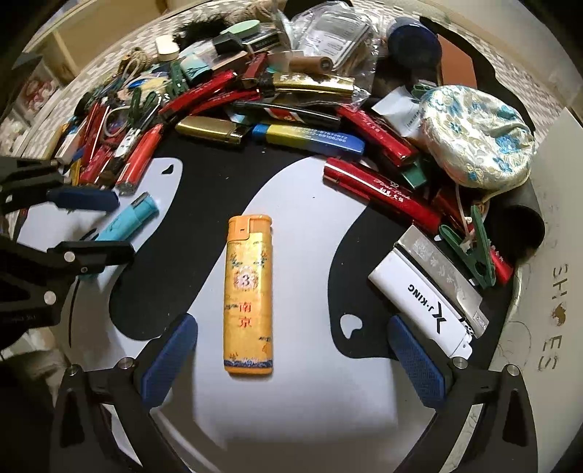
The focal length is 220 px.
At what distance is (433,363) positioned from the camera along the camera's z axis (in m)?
0.063

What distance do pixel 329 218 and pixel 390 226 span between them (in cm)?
3.8

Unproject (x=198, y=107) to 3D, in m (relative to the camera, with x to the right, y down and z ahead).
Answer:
(-0.087, -0.131, 0.162)

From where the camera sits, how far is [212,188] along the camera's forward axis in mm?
138

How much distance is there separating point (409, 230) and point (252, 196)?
9.5cm

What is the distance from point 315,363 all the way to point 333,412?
0.094 ft

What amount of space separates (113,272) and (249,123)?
152 millimetres

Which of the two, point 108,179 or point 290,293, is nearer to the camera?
point 290,293

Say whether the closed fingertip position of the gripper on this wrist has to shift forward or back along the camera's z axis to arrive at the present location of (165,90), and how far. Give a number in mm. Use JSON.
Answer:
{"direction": "forward", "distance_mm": 33}

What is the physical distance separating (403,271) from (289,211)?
0.238 ft

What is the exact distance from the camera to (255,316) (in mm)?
100

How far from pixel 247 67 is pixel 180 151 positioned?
10.4cm

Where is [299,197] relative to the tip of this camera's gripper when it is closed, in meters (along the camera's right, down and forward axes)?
(0.002, -0.069, 0.005)

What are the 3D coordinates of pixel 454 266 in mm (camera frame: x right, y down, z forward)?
(93, 9, 106)

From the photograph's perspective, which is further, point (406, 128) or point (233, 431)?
point (406, 128)

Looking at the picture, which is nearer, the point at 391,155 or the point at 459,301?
the point at 459,301

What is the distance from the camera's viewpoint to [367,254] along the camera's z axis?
119mm

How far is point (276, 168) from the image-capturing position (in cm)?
14.4

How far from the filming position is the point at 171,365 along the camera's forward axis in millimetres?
75

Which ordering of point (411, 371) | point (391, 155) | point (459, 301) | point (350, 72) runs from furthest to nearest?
point (350, 72)
point (391, 155)
point (459, 301)
point (411, 371)

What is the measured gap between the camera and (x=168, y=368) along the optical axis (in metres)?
0.071

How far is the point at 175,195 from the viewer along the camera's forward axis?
0.137 m

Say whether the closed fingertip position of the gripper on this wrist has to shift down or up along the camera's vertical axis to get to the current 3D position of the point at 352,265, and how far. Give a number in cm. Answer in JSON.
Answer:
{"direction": "up", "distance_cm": 2.9}

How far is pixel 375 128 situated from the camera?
131 millimetres

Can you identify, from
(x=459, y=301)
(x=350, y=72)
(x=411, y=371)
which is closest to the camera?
(x=411, y=371)

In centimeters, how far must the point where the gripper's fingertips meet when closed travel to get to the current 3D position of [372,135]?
12.5

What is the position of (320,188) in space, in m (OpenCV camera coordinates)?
(0.017, -0.039, 0.137)
